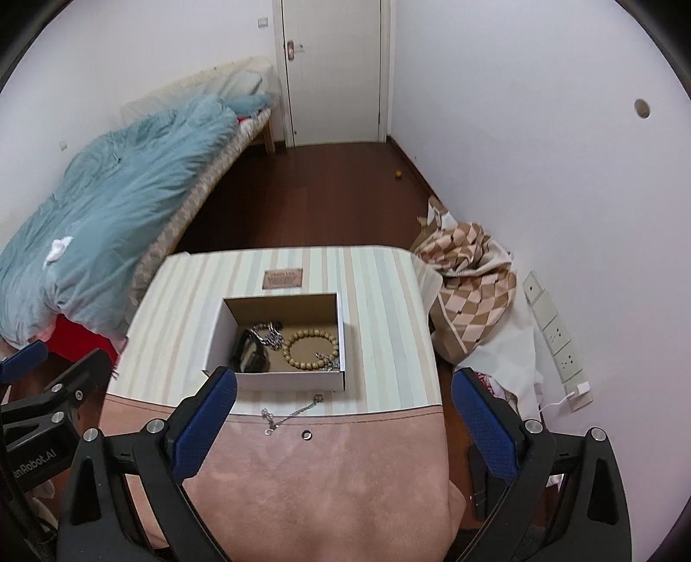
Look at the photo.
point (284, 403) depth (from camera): 34 cm
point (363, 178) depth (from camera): 172 cm
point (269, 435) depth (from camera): 31 cm
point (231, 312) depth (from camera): 40 cm
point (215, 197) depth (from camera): 162 cm
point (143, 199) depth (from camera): 54 cm
